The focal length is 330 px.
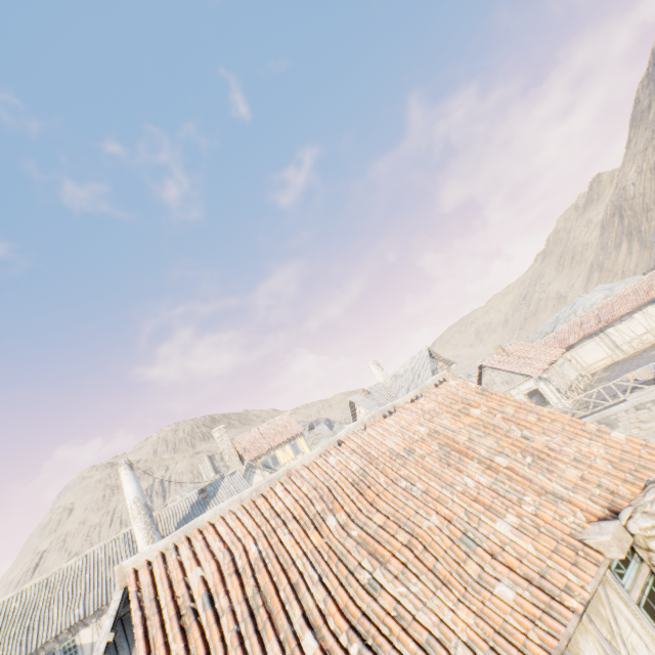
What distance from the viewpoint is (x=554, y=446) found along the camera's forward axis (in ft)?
19.3

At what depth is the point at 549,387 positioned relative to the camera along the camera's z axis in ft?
78.5

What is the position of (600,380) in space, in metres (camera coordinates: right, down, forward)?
(21.25, 4.11, 25.52)

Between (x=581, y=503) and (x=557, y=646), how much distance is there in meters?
2.08

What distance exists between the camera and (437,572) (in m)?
4.23

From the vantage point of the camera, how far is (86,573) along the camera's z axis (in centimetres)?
1831

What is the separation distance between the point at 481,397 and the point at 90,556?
2429 cm

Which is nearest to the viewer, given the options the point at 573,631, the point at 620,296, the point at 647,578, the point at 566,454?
the point at 573,631

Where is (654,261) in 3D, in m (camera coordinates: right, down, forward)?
(51.48, -10.39, 51.56)

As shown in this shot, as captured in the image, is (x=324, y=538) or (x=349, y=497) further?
(x=349, y=497)

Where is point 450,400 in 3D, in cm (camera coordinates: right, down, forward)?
(289, 172, 769)

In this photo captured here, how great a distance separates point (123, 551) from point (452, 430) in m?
22.2

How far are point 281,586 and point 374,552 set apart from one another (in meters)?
1.32

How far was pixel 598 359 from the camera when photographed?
28938mm

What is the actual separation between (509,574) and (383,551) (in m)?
1.56

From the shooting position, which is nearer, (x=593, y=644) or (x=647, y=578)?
(x=593, y=644)

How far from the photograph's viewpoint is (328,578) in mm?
4367

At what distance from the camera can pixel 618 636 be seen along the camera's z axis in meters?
3.70

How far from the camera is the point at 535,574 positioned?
13.2 ft

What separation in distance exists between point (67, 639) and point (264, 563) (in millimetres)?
19867

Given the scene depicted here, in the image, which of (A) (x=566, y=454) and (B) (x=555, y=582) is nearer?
(B) (x=555, y=582)

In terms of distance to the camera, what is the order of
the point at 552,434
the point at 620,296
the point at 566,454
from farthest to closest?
1. the point at 620,296
2. the point at 552,434
3. the point at 566,454

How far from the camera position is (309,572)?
445 centimetres
